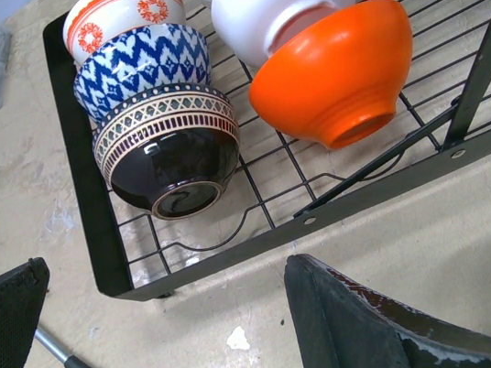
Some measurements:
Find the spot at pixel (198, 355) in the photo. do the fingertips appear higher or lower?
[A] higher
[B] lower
A
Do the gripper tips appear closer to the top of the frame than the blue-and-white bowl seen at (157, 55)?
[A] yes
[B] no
B
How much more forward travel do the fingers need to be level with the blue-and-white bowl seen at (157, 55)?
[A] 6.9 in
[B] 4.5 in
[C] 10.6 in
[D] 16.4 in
A
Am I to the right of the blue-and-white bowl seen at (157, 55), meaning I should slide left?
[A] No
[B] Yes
B
